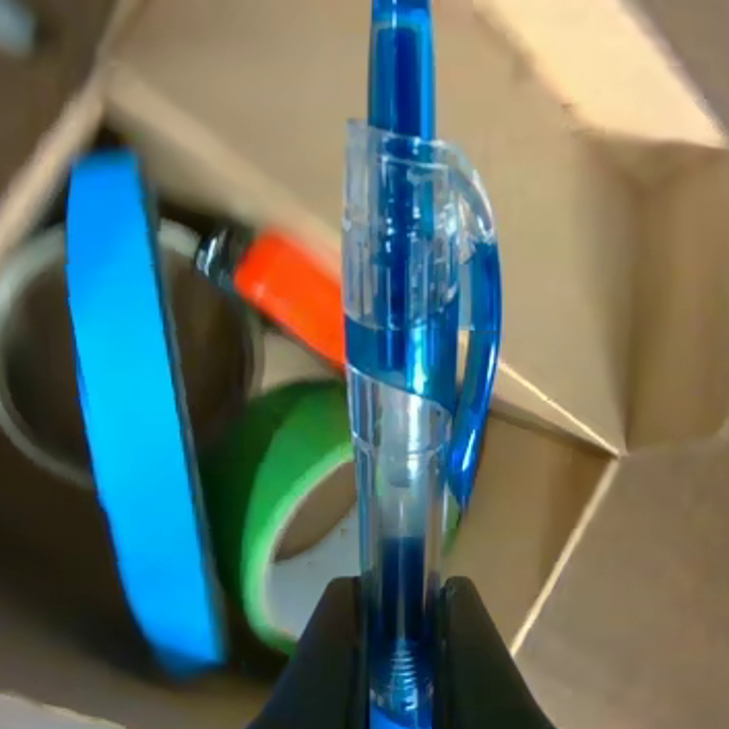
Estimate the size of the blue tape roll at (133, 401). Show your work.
Real span ~ 14.7 cm
Opposite edges: (90, 155), (180, 673)
Apparent span = sqrt((180 - 90)**2 + (673 - 155)**2) = 526 px
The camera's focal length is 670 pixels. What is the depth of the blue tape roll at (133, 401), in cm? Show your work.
Distance from the camera = focal length * real span / apparent span = 670 * 14.7 / 526 = 18.7 cm
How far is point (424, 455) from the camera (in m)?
0.069
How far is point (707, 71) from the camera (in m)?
0.354
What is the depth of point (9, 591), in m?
0.201
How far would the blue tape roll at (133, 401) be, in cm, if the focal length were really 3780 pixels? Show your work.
Distance from the camera = focal length * real span / apparent span = 3780 * 14.7 / 526 = 105.6 cm
